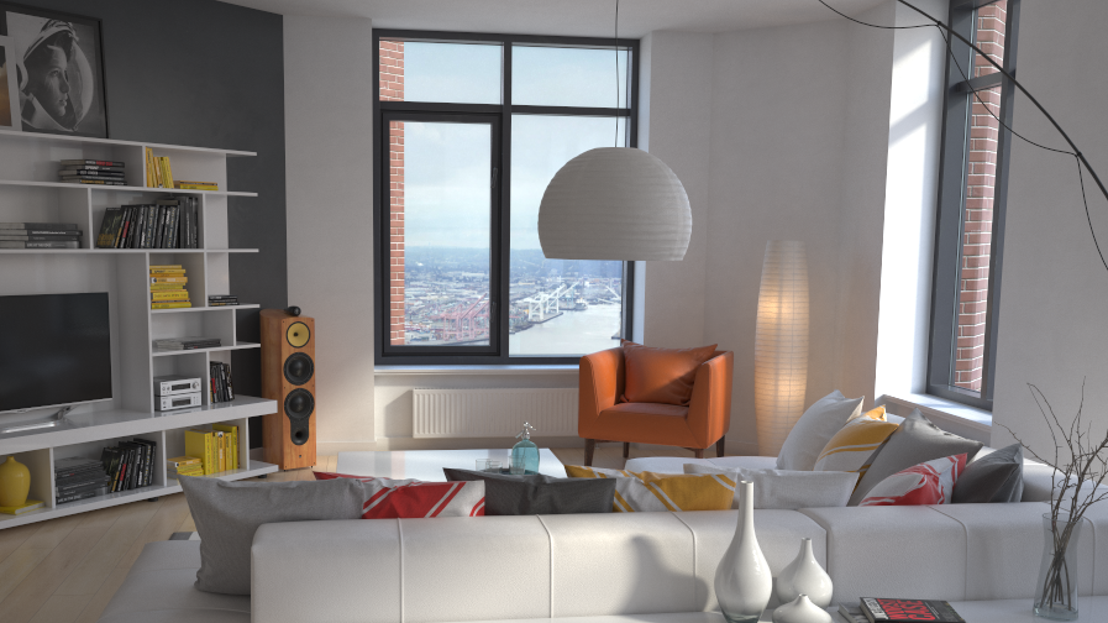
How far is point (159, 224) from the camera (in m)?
6.388
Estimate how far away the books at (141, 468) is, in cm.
639.3
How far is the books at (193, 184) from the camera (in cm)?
664.5
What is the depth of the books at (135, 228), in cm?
631.1
